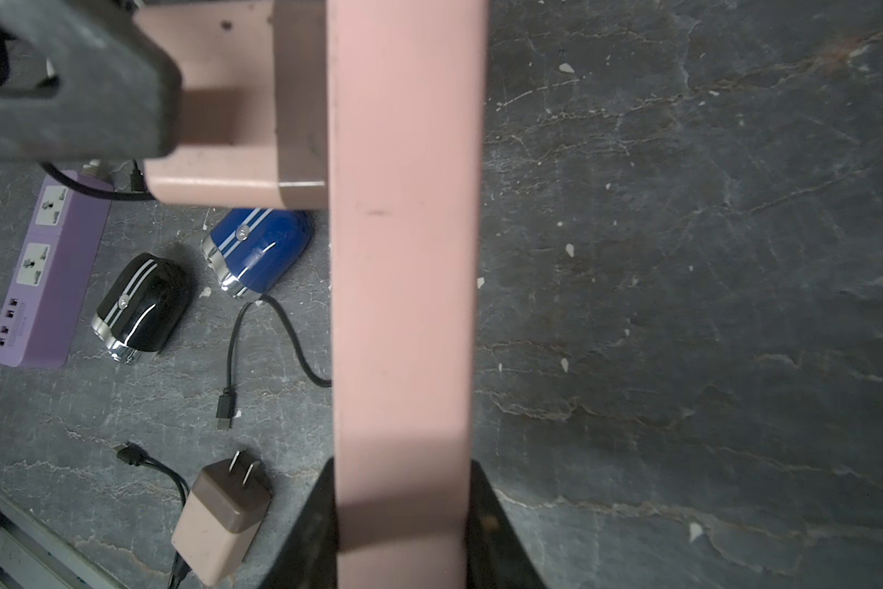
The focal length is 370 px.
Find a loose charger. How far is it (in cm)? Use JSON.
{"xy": [221, 518], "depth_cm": 20.4}
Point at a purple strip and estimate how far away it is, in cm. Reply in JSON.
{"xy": [48, 266], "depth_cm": 30.2}
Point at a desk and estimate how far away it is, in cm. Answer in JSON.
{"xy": [698, 280], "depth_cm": 17.9}
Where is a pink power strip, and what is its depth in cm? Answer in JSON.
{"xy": [403, 222], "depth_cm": 6.0}
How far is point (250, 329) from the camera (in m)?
0.260
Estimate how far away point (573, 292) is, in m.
0.196
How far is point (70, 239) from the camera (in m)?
0.313
